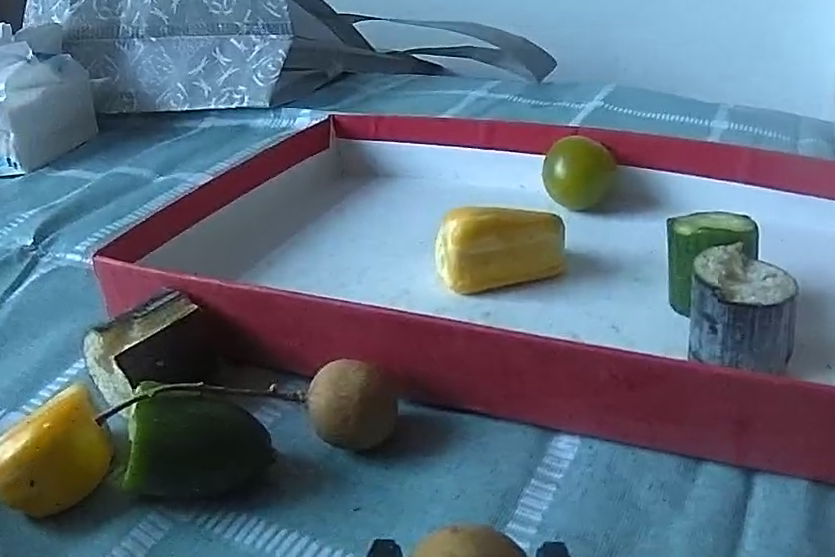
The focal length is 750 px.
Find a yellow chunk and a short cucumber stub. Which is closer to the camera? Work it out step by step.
Yellow chunk: pixel (485, 247), depth ≈ 26.8 cm
Short cucumber stub: pixel (691, 234), depth ≈ 24.3 cm
Comparison: 24.3 < 26.8
Closer to the camera: short cucumber stub
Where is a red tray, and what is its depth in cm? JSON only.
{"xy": [307, 243], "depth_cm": 32.3}
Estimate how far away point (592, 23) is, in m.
0.670
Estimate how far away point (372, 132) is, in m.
0.386
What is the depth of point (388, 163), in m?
0.388
